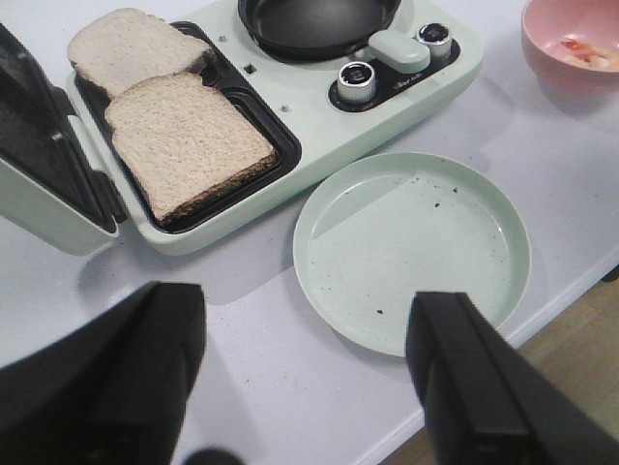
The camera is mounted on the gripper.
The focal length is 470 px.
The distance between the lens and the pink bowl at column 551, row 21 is 49 cm.
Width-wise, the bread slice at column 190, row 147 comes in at 10 cm.
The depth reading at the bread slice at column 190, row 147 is 39 cm.
